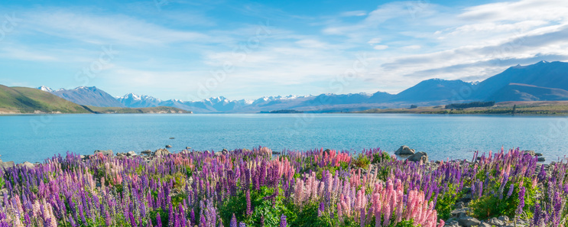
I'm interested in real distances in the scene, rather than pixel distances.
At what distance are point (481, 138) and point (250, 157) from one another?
48.8 m

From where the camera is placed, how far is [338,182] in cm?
871

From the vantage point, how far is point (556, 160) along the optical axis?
97.1 ft

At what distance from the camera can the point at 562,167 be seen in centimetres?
1103

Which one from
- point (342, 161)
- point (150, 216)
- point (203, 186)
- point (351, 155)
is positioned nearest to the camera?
point (150, 216)

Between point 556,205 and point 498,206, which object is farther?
point 498,206

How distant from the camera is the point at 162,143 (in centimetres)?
5024

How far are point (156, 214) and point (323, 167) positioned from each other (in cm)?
940

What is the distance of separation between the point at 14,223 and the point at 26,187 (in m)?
7.69

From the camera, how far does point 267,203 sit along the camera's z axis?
695cm

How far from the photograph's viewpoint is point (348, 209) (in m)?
6.97

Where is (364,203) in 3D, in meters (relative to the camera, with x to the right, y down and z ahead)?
(1.68, 1.92, 6.65)

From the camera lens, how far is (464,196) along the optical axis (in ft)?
39.5

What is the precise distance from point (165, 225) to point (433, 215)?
19.4ft

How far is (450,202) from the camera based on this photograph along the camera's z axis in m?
10.0

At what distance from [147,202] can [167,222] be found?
1062 millimetres

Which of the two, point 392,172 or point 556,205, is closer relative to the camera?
point 556,205

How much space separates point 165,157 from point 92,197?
13.7 m

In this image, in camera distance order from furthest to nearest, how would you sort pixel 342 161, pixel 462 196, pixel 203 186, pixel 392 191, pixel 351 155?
pixel 351 155 > pixel 342 161 > pixel 462 196 > pixel 203 186 > pixel 392 191

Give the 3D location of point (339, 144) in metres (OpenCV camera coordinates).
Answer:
(7.72, 4.35, 43.96)

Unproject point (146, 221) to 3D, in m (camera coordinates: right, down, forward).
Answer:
(-3.00, 2.36, 6.73)

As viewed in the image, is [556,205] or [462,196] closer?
[556,205]

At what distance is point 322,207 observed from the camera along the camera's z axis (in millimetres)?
7642
